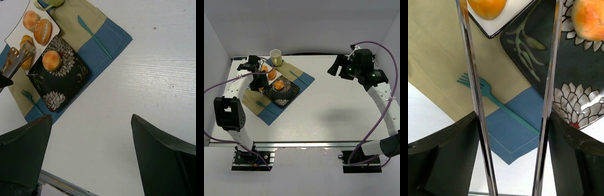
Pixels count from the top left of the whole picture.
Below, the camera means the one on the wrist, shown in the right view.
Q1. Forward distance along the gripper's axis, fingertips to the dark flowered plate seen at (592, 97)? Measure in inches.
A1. 3.4 inches

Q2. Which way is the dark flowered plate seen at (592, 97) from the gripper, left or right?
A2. right

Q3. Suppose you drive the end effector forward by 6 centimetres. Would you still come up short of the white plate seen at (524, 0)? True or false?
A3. true

